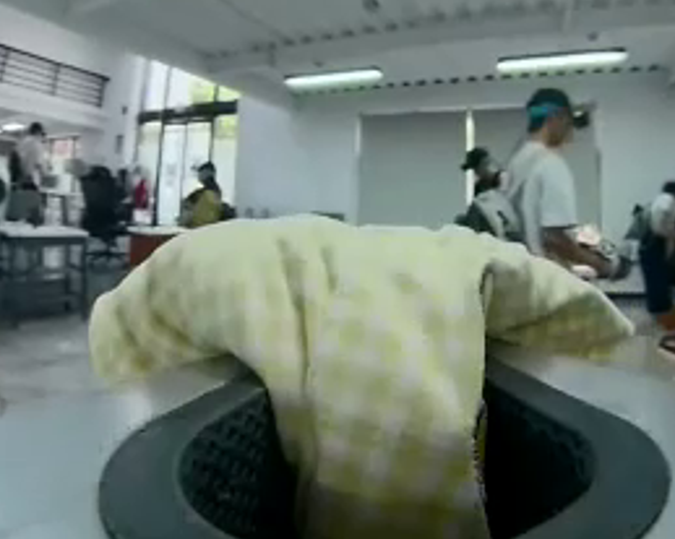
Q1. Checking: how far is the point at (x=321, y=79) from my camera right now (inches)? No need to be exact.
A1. Depth: 154 inches.

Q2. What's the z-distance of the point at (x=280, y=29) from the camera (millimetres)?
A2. About 3389 millimetres.

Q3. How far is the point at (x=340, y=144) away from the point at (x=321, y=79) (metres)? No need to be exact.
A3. 0.94 metres or so.

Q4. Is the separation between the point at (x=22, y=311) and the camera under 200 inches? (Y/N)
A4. Y

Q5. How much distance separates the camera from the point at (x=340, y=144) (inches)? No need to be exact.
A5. Close to 184 inches.

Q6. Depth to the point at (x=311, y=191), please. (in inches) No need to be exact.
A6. I'd estimate 193 inches.

